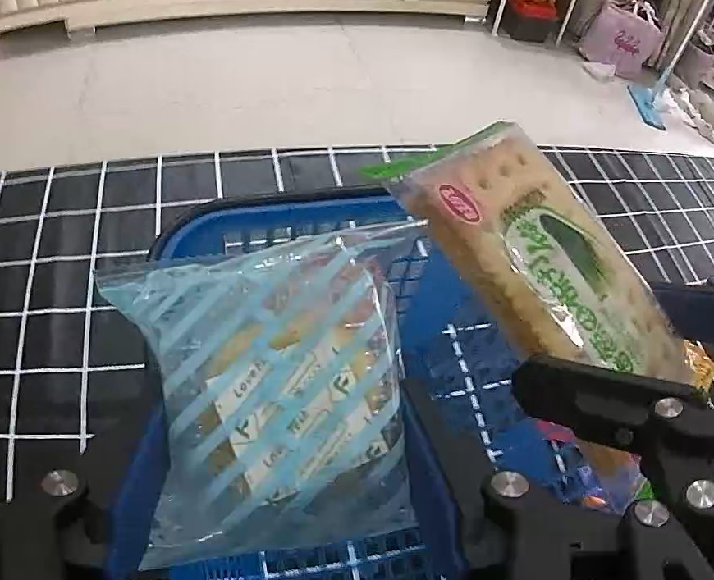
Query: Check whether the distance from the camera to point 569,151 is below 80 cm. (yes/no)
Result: Yes.
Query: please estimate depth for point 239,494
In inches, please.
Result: 3.8 in.
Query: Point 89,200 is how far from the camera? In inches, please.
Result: 14.7 in.
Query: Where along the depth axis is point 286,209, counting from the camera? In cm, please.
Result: 22.9 cm.
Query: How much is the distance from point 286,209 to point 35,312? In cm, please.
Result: 22.0 cm.
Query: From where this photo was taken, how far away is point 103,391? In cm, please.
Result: 29.1 cm.
